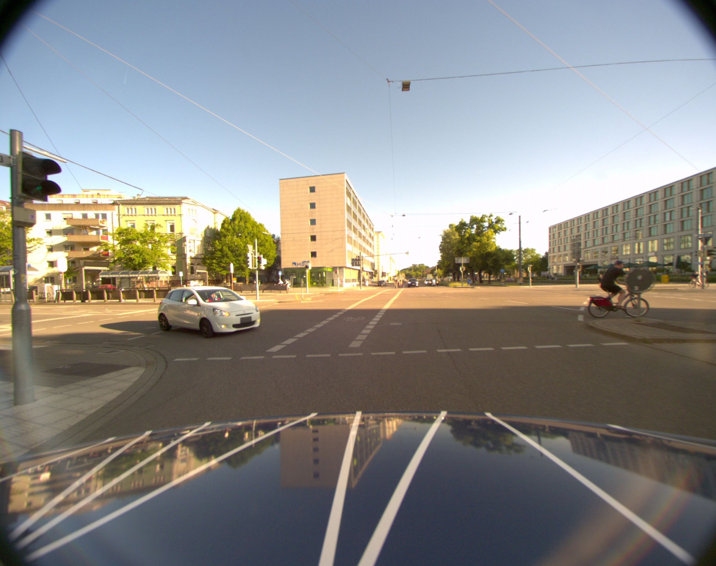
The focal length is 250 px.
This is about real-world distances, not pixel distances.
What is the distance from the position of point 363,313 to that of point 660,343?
9073 millimetres

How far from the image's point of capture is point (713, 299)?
1372cm

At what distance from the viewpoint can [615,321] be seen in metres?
8.45

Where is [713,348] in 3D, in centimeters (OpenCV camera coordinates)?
(693, 122, 493)

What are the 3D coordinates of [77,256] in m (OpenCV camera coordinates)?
(-48.50, -5.00, 43.19)

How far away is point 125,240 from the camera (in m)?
38.6

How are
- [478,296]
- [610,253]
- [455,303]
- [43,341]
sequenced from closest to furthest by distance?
[43,341] < [455,303] < [478,296] < [610,253]

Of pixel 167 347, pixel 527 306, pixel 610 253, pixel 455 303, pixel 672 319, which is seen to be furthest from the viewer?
pixel 610 253

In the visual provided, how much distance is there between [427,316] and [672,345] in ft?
21.1

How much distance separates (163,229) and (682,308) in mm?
61191

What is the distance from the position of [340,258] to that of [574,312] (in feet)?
140

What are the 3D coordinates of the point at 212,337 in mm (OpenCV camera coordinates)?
(-4675, 1621, 7976)

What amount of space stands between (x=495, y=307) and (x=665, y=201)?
283 feet

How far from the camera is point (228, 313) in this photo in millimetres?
7414

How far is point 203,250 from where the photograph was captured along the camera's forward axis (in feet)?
153

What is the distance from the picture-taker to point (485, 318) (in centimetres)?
950

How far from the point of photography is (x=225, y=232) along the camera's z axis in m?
44.7

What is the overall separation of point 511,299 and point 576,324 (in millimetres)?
8818

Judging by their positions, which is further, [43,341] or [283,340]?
[43,341]

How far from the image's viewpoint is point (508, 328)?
777cm

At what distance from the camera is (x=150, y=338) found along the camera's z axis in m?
8.13

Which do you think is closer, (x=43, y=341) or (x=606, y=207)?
(x=43, y=341)

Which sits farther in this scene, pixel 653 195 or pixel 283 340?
pixel 653 195
